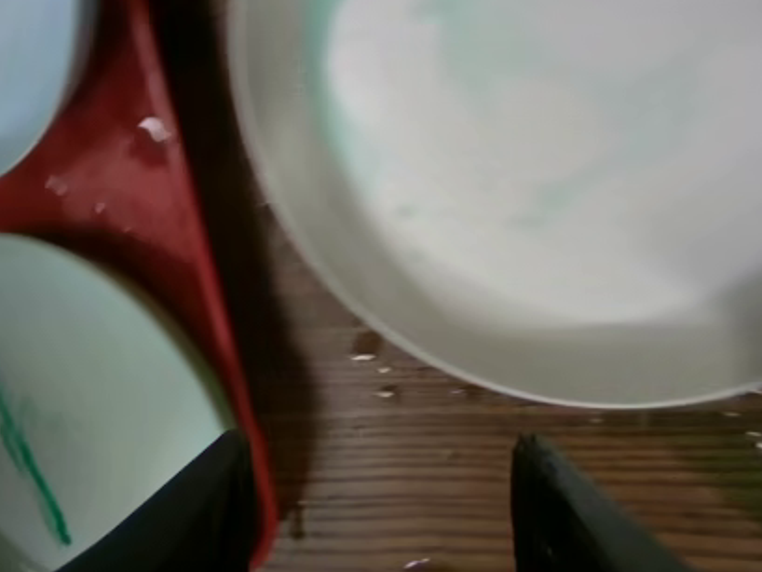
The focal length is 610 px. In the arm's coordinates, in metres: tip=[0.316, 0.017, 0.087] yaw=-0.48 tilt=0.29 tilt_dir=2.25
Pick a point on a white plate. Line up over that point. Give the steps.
White plate: at (613, 112)
Going straight down, the gripper lands at: (467, 263)
Offset right in the picture ≈ 0.037 m
Offset up in the picture ≈ 0.045 m
Picture right, in the arm's axes = (cos(yaw), sin(yaw)) = (cos(-0.48), sin(-0.48)) = (0.887, -0.462)
Picture up, in the arm's axes = (-sin(yaw), cos(yaw)) = (0.462, 0.887)
Move = offset right × picture right + offset up × picture up = 0.037 × (0.887, -0.462) + 0.045 × (0.462, 0.887) = (0.054, 0.023) m
New position = tip + move = (0.316, 0.017) + (0.054, 0.023) = (0.370, 0.040) m
Distance to move = √(0.054² + 0.023²) = 0.059 m
Lined up before the move (within 0.02 m)? 0.059 ≥ 0.02, so no
